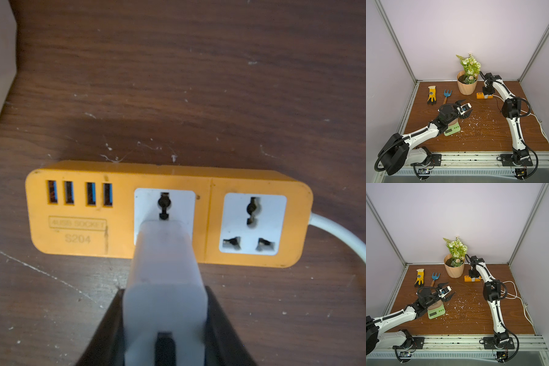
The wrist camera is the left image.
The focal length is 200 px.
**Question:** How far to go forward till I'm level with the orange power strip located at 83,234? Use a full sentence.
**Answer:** Looking down the gripper's axis, the fingertips are behind the orange power strip located at 83,234 by 0.032 m.

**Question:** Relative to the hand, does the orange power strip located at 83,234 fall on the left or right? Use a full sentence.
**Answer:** For alignment with the orange power strip located at 83,234, the direction of travel is left.

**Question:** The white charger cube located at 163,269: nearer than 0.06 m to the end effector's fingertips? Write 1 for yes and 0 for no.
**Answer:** 1

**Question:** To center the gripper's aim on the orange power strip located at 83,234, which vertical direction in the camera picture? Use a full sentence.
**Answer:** In the camera picture, the jaws need to travel toward the orange power strip located at 83,234 by going up.

